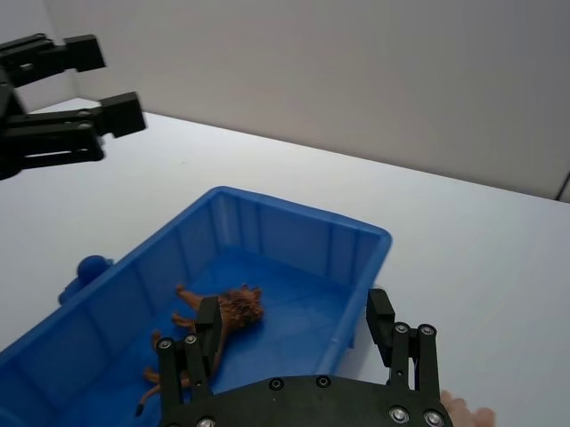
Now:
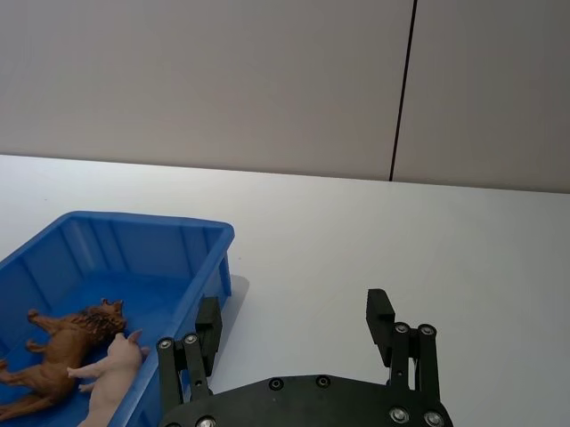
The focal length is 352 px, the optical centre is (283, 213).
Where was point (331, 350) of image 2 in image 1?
[492, 405]
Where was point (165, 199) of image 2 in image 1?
[296, 181]
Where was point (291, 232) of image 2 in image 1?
[436, 244]
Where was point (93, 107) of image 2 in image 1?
[236, 76]
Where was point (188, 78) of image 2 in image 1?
[340, 55]
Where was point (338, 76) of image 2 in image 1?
[526, 67]
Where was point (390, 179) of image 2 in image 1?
[557, 197]
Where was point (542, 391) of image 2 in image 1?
out of view
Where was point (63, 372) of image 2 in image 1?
hidden
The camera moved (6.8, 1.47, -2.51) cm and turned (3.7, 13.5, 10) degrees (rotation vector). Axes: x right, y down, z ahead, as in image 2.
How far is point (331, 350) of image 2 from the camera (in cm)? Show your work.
Match in image 1: (492, 405)
Lens distortion: small
Corrected for the turn = (492, 405) rotated by (-3.7, -13.5, -10) degrees = (425, 382)
Shift in x = 425 − 331 = 94 px
Pixels from centre = 425 − 283 = 142 px
Depth = (focal length × move right − pixels from centre × move ahead) / shift = (352 × 6.8 − 142 × (-2.51)) / 94 = (2393.6 − (-356.42)) / 94 = 2750.02 / 94 = 29.3 cm
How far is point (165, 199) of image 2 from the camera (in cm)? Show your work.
Match in image 1: (296, 181)
Lens distortion: small
Corrected for the turn = (296, 181) rotated by (-3.7, -13.5, -10) degrees = (209, 209)
Shift in x = 209 − 165 = 44 px
Pixels from centre = 209 − 283 = -74 px
Depth = (focal length × move right − pixels from centre × move ahead) / shift = (352 × 6.8 − (-74) × (-2.51)) / 44 = (2393.6 − 185.74) / 44 = 2207.86 / 44 = 50.2 cm
